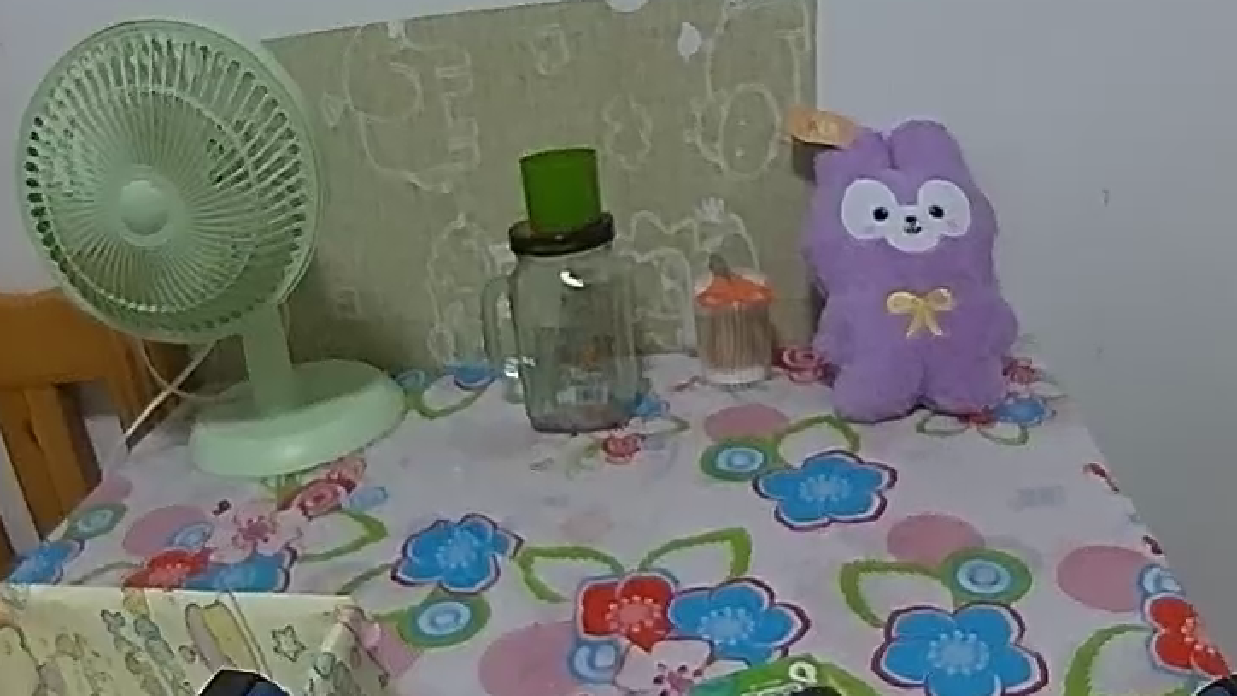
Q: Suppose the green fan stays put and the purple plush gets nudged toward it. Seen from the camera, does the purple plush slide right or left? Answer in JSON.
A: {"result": "left"}
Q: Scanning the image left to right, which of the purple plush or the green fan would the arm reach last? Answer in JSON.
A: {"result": "the purple plush"}
